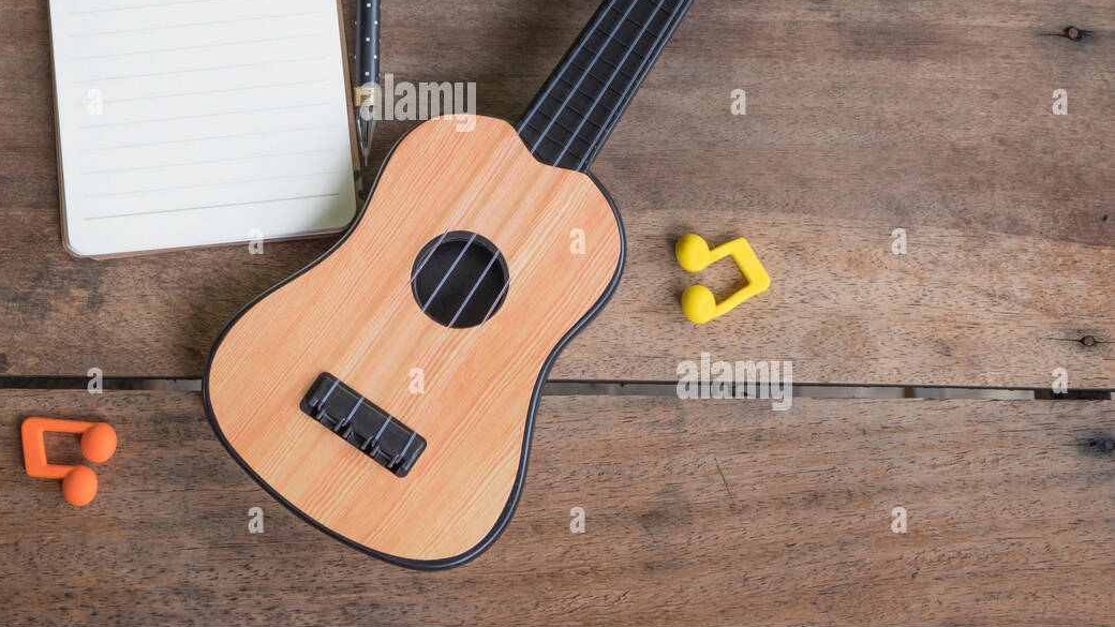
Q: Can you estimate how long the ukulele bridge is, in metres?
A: 0.034
